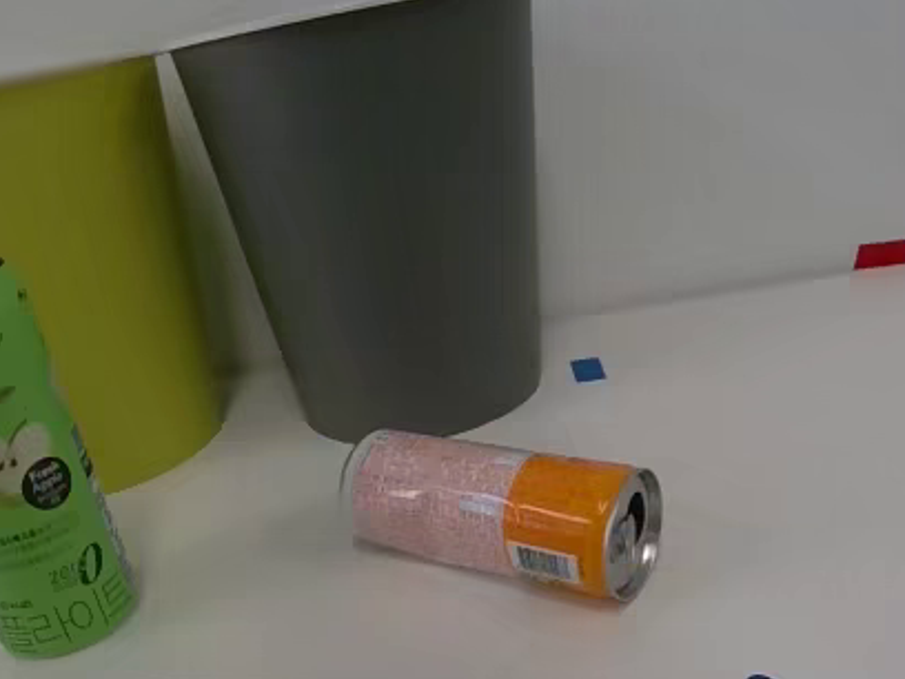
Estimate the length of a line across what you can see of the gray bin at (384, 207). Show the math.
True size ≈ 16.3 cm
Edges: (247, 253), (534, 195)
Size in pixels = √((534 - 247)² + (253 - 195)²) = 293 px
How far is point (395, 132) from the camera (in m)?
0.418
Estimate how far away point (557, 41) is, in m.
0.563
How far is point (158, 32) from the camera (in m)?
0.556
